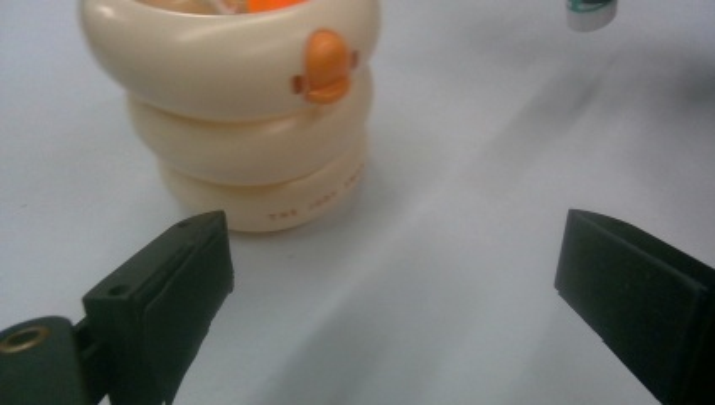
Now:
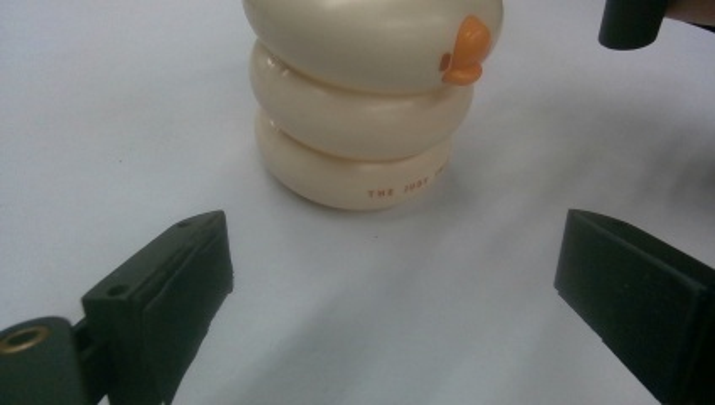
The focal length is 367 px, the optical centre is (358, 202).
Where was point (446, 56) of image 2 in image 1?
[295, 78]
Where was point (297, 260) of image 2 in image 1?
hidden
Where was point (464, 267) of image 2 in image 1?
[384, 278]
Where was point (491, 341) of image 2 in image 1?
[407, 356]
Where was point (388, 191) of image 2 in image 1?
[292, 212]
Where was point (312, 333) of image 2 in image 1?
[220, 370]
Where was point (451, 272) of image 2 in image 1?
[369, 285]
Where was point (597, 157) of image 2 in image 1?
[537, 135]
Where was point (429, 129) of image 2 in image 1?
[315, 147]
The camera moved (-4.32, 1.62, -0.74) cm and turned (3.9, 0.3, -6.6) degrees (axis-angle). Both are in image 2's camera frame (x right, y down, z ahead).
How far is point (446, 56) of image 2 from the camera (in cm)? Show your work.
In image 1: (295, 78)
Lens distortion: small
With the camera's turn undone = (295, 78) rotated by (-3.9, -0.3, 6.6) degrees = (307, 99)
Parallax in x = 307 - 446 = -139 px
Pixels from centre = 307 - 358 = -51 px
Depth = (focal length * move right - pixels from centre * move ahead) / parallax = (367 * (-4.32) - (-51) * (-0.74)) / (-139) = (-1585.44 - 37.74) / (-139) = -1623.18 / (-139) = 11.7 cm
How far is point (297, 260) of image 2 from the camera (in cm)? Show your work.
In image 1: hidden, so can't triangulate
Depth: about 16.1 cm
